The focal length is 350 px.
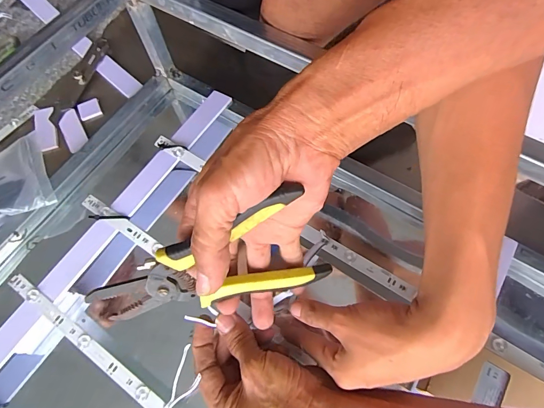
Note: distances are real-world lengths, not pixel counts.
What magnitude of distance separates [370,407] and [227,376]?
0.125 metres

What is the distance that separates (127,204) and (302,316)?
239mm

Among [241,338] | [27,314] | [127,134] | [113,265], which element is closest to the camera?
[241,338]

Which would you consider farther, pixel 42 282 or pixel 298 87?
pixel 42 282

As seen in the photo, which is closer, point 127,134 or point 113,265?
point 113,265

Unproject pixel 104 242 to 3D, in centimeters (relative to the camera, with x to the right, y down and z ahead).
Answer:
(-18.1, 4.2, 38.5)

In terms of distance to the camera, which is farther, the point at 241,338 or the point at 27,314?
the point at 27,314

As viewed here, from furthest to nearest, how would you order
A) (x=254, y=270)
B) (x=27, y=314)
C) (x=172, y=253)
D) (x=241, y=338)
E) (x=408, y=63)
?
1. (x=27, y=314)
2. (x=241, y=338)
3. (x=254, y=270)
4. (x=172, y=253)
5. (x=408, y=63)

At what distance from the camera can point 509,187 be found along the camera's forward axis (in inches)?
8.42

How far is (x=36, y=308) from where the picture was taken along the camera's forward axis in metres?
0.360

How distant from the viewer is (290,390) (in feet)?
0.849

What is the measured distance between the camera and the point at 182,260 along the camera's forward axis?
23.2cm

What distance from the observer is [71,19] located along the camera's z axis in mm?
343

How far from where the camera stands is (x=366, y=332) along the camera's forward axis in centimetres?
23.2

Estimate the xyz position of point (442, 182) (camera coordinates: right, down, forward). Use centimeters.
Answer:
(10.9, -1.4, 22.2)

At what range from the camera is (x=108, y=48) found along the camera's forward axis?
1.752 feet

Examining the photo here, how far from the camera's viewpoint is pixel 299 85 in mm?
199

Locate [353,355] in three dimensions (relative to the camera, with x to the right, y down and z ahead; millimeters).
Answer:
(56, 103, 237)

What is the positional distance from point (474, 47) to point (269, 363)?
245 mm

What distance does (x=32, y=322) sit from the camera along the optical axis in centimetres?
35.3

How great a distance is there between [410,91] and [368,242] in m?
0.391

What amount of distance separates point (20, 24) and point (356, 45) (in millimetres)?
605

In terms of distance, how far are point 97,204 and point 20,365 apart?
0.181 meters
